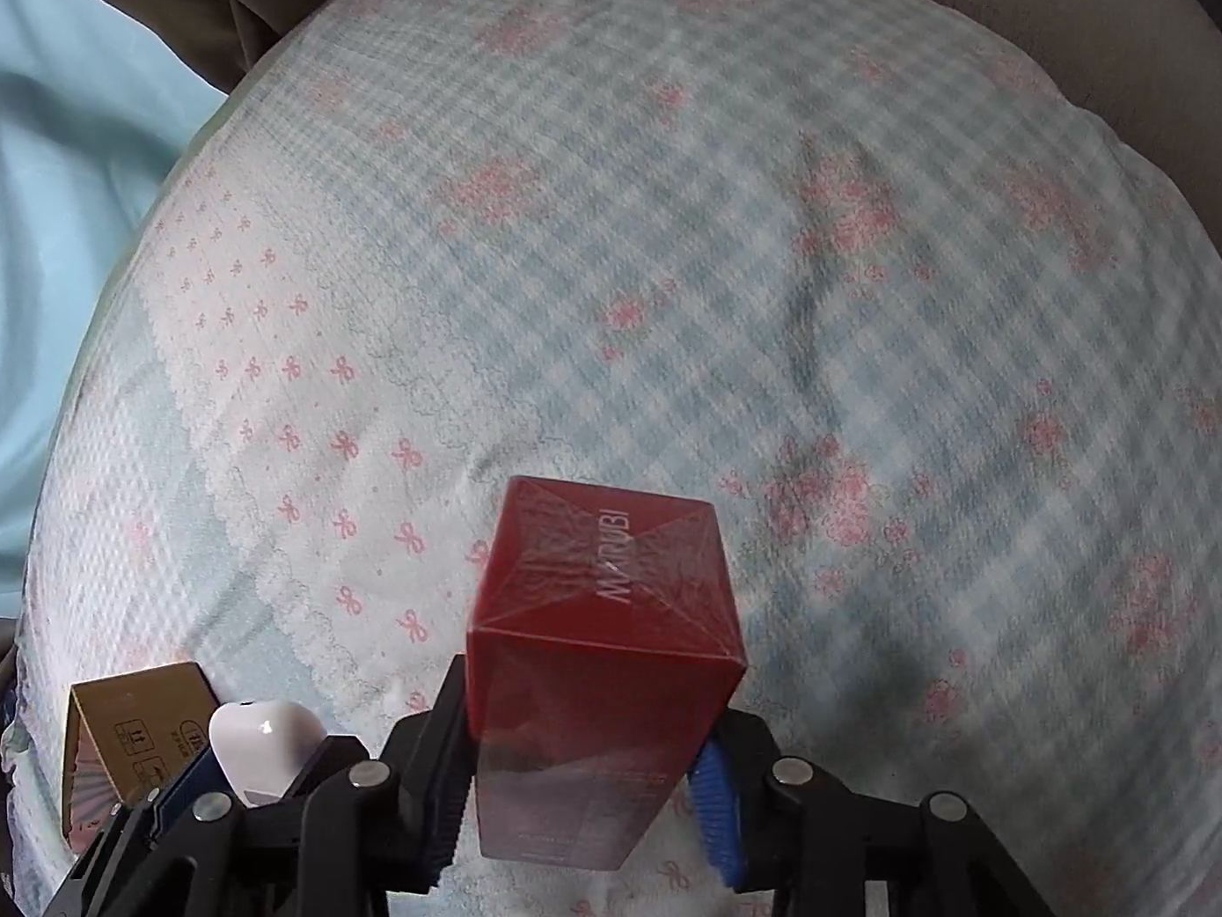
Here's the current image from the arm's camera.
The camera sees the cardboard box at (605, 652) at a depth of 7.8 centimeters.
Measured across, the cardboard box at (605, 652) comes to 4.3 centimeters.
